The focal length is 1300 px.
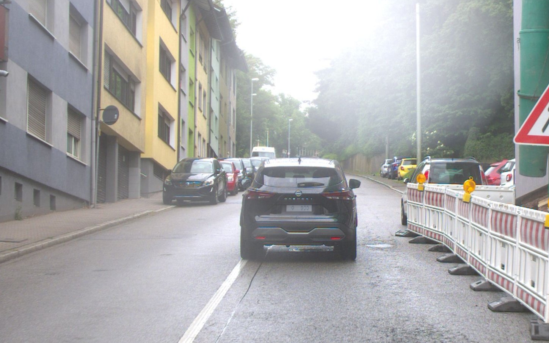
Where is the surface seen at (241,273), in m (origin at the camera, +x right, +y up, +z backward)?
(-0.46, -1.41, -18.22)

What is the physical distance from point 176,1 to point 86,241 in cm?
3406

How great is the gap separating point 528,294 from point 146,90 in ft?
121

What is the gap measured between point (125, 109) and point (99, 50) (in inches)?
75.1

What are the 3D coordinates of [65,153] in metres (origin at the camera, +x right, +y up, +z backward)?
(-5.41, 0.45, -33.86)

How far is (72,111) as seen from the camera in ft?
114

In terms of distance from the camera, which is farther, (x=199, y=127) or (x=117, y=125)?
(x=199, y=127)

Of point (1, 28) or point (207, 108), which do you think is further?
point (207, 108)

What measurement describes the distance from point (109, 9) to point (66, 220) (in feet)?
38.4

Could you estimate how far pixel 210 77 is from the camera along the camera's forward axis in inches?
2912

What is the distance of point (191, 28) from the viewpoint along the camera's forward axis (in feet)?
201

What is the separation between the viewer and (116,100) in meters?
41.4

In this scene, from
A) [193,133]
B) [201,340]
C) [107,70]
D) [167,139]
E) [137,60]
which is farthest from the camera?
[193,133]

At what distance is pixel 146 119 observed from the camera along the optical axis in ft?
157

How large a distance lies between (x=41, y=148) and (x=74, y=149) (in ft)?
12.9

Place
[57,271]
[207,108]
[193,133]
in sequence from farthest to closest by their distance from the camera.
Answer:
[207,108]
[193,133]
[57,271]

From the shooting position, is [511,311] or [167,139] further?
[167,139]

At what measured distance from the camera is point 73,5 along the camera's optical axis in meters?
34.9

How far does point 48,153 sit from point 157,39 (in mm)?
19525

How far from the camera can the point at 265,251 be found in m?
20.0

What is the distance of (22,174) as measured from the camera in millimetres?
29287

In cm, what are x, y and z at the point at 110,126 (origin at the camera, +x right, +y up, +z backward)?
(-536, 147, -4276)

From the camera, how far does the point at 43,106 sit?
32.0 metres
